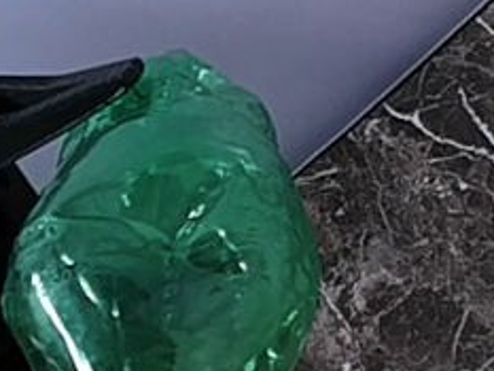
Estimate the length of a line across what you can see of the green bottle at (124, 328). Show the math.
True span ≈ 5.4 cm
Edges: (4, 303), (293, 365)
Apparent span = √((293 - 4)² + (365 - 303)²) = 296 px
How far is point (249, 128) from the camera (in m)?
0.166
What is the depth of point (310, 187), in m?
0.614
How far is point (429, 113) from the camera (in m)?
0.581
